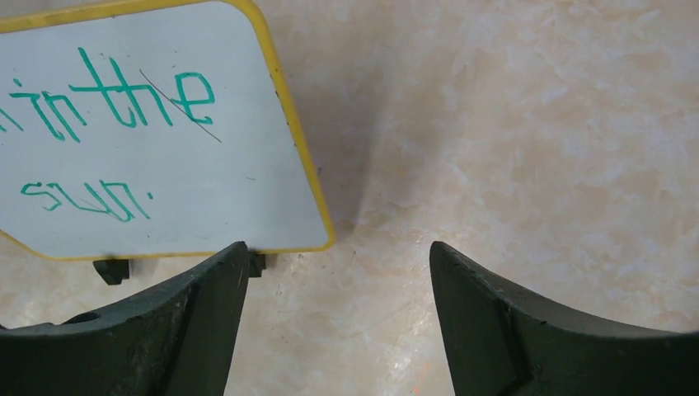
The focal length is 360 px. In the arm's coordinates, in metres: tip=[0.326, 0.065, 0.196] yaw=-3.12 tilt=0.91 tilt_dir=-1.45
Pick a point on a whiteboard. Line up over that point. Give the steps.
Whiteboard: pixel (156, 162)
Where the gripper would land: (368, 229)
Offset right in the picture ≈ -0.134 m
Offset up in the picture ≈ 0.048 m
Picture right, in the arm's axes = (cos(yaw), sin(yaw)) = (cos(-3.12), sin(-3.12)) = (-1.000, -0.022)
Picture up, in the arm's axes = (-sin(yaw), cos(yaw)) = (0.022, -1.000)
Move = offset right × picture right + offset up × picture up = -0.134 × (-1.000, -0.022) + 0.048 × (0.022, -1.000) = (0.135, -0.045) m
New position = tip + move = (0.326, 0.065) + (0.135, -0.045) = (0.461, 0.020) m
Distance to move = √(0.135² + (-0.045)²) = 0.142 m
Lined up before moving (within 0.02 m)? 0.142 ≥ 0.02, so no
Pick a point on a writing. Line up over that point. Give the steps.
Writing: pixel (37, 189)
Where the gripper would land: (368, 229)
Offset right in the picture ≈ -0.241 m
Offset up in the picture ≈ 0.032 m
Picture right, in the arm's axes = (cos(yaw), sin(yaw)) = (cos(-3.12), sin(-3.12)) = (-1.000, -0.022)
Picture up, in the arm's axes = (-sin(yaw), cos(yaw)) = (0.022, -1.000)
Move = offset right × picture right + offset up × picture up = -0.241 × (-1.000, -0.022) + 0.032 × (0.022, -1.000) = (0.242, -0.027) m
New position = tip + move = (0.326, 0.065) + (0.242, -0.027) = (0.568, 0.038) m
Distance to move = √(0.242² + (-0.027)²) = 0.244 m
Lined up before moving (within 0.02 m)? 0.244 ≥ 0.02, so no
